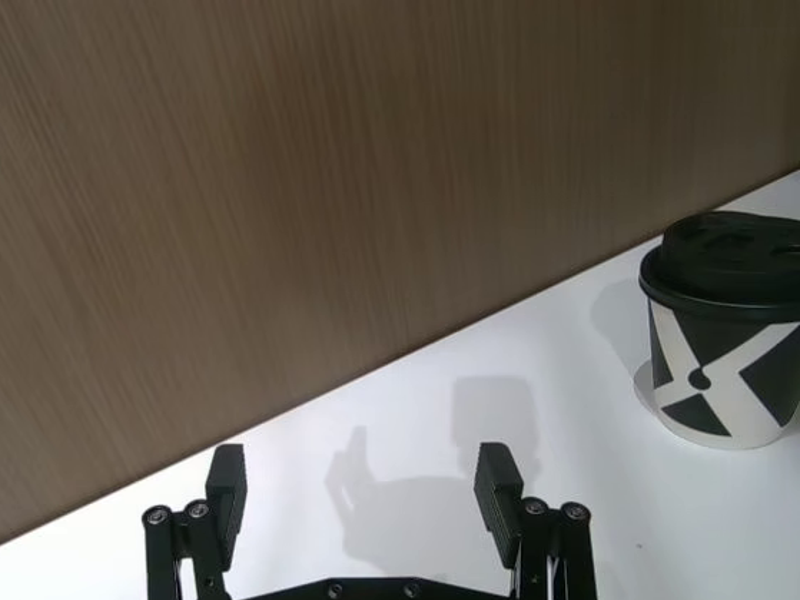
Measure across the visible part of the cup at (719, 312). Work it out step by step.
Actual size ≈ 12.2 cm
Edge pixels: (719, 212), (719, 447)
Size in pixels = 447 - 212 = 235 px
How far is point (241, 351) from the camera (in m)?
0.38
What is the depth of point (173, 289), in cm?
34.4
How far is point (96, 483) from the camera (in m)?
0.37
